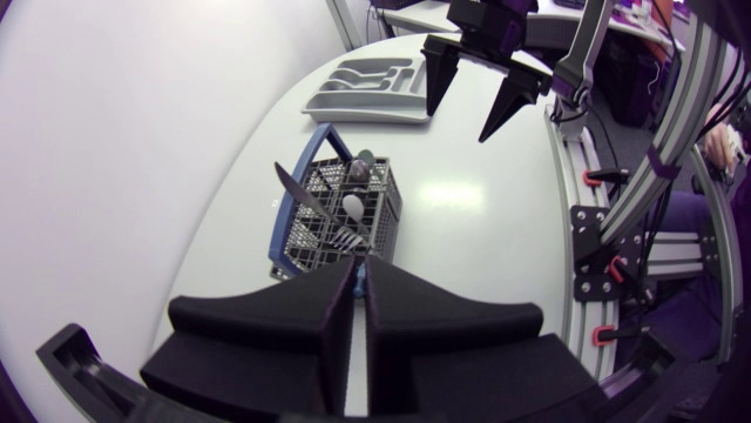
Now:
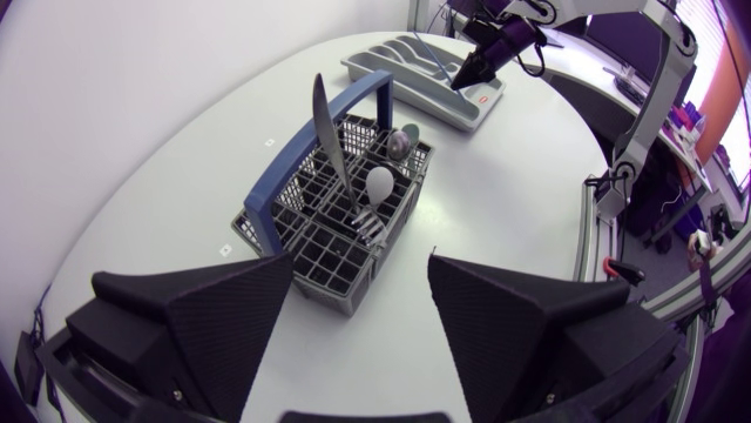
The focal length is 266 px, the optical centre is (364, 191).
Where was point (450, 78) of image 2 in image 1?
[393, 82]
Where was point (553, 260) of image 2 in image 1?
[533, 195]
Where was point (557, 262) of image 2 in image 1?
[538, 195]
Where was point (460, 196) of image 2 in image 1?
[436, 179]
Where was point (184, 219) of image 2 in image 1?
[236, 289]
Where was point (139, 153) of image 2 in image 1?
[176, 255]
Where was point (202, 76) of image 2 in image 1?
[198, 174]
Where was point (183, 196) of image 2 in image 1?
[228, 273]
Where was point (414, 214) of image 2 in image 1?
[405, 207]
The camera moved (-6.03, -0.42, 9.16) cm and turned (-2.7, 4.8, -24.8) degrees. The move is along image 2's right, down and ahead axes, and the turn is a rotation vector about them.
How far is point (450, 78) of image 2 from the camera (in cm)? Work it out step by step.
In image 1: (393, 82)
Lens distortion: too large to triangulate
Estimated depth ≈ 57.2 cm
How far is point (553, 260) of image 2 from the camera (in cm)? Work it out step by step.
In image 1: (533, 195)
Lens distortion: too large to triangulate
Estimated depth ≈ 35.2 cm
